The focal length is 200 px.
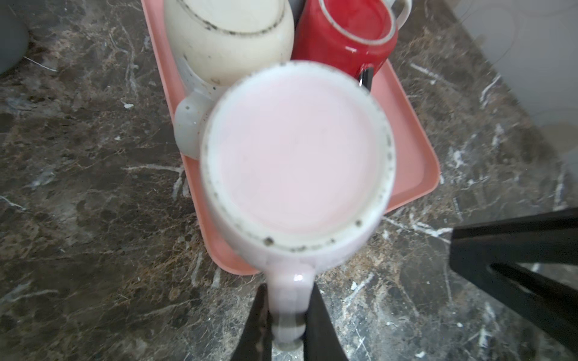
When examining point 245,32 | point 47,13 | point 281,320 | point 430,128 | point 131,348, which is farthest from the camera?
point 430,128

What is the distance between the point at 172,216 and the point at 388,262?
210 mm

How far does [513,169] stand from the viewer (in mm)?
293

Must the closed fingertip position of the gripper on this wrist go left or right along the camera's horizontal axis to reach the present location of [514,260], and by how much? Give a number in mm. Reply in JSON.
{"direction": "right", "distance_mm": 99}

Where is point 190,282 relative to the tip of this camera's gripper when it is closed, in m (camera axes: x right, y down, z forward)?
(-0.076, 0.025, 0.067)

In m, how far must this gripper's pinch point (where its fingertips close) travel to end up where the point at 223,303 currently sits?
0.094

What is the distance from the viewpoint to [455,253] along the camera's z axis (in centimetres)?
10.4

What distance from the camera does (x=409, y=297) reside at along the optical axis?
0.203 metres

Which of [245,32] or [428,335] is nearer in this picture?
[245,32]

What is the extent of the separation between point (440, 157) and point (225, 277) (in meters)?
0.290

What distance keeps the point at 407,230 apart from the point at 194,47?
0.812ft

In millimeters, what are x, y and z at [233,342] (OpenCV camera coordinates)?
(-41, 118, 157)

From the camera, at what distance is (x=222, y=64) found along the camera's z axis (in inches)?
4.72

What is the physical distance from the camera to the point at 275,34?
12.1cm

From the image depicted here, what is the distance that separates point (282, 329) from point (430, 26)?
465mm

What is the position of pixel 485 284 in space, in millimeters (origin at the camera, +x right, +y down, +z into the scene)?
(94, 46, 96)

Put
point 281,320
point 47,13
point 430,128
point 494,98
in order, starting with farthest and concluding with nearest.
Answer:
point 494,98
point 430,128
point 47,13
point 281,320

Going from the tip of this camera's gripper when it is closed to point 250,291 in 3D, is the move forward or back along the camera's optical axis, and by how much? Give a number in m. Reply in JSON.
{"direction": "forward", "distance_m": 0.075}

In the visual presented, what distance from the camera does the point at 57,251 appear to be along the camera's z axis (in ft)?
0.479

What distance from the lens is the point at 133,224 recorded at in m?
0.162

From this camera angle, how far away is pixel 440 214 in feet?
0.787

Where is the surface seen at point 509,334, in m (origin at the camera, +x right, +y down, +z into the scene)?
(0.244, 0.157, 0.220)

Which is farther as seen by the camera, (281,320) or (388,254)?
(388,254)

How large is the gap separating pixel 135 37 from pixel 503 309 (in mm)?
482

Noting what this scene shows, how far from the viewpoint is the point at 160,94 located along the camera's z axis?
196 mm

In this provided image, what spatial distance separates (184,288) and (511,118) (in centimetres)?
50.3
